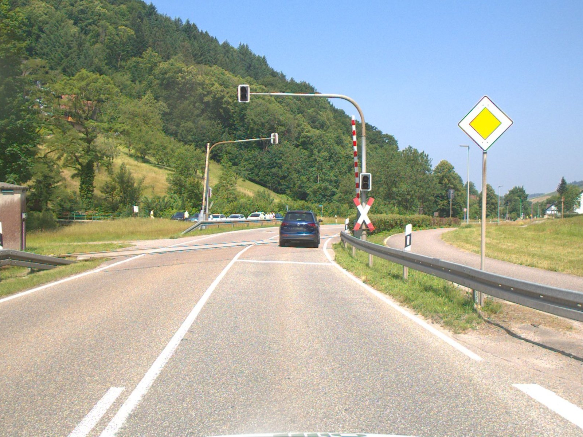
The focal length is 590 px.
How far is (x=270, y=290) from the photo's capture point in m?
11.8

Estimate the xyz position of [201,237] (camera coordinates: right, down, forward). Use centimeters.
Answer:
(-506, 103, 3293)

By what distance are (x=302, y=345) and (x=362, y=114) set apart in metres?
16.6

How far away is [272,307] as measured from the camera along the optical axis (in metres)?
9.55

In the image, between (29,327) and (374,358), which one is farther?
(29,327)

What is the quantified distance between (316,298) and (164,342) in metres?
4.52

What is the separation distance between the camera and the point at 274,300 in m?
10.6

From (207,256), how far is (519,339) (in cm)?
1399

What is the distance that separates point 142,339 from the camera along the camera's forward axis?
7126 mm

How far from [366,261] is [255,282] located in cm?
564

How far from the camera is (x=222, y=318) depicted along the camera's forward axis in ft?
28.1

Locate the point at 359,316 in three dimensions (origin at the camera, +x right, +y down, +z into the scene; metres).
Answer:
(1.05, 1.45, 9.14)

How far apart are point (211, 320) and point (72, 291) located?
12.7 feet

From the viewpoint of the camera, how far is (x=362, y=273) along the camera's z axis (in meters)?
15.1

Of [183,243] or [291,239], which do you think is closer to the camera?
[291,239]

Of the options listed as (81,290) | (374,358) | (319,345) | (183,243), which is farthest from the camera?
(183,243)

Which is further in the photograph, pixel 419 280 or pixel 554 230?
pixel 554 230

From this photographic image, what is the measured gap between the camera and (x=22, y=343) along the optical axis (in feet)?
22.2

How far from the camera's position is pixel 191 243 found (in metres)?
28.2

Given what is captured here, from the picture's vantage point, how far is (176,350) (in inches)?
258

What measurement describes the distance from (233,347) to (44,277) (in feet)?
23.7

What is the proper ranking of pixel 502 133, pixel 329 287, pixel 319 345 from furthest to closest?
pixel 329 287
pixel 502 133
pixel 319 345

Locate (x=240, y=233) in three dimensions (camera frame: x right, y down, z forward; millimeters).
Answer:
(-3286, 947, 38057)
